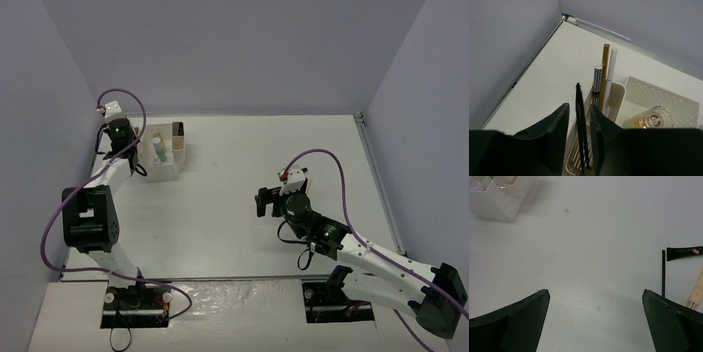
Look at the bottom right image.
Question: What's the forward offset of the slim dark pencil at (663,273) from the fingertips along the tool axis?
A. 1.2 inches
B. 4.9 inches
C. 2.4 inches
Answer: B. 4.9 inches

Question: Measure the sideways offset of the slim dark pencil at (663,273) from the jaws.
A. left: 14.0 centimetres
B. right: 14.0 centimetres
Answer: B. right: 14.0 centimetres

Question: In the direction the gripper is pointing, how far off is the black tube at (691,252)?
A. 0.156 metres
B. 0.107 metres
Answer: A. 0.156 metres

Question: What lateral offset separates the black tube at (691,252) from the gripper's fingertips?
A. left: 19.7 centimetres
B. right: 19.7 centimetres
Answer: B. right: 19.7 centimetres

